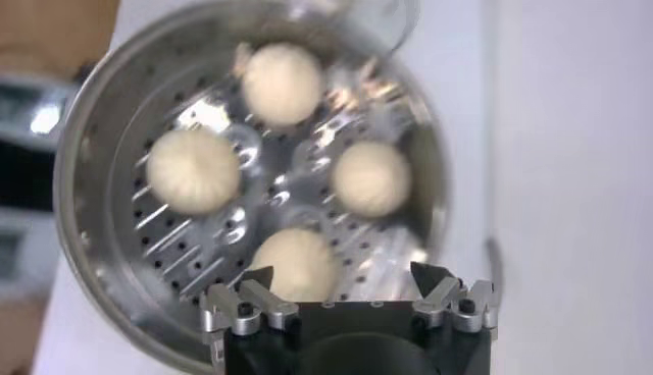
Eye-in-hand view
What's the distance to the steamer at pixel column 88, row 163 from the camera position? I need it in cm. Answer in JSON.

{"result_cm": 25.7}

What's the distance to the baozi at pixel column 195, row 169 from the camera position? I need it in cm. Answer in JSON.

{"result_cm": 26.9}

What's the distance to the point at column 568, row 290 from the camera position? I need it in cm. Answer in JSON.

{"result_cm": 54.3}

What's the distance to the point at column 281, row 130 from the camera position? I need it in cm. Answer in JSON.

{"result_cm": 33.9}

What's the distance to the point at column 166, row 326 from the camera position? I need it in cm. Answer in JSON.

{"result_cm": 27.3}

